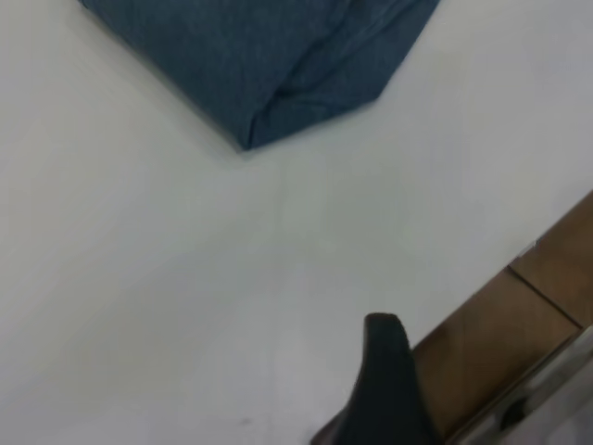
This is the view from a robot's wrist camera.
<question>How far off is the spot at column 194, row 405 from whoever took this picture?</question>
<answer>38.9 cm</answer>
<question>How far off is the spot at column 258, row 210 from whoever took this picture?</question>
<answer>43.6 cm</answer>
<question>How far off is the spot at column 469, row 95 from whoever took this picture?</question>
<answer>47.9 cm</answer>
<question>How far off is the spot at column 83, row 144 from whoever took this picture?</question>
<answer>45.1 cm</answer>
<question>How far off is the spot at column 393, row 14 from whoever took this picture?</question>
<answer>48.9 cm</answer>
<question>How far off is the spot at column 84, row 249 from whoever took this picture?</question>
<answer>41.9 cm</answer>
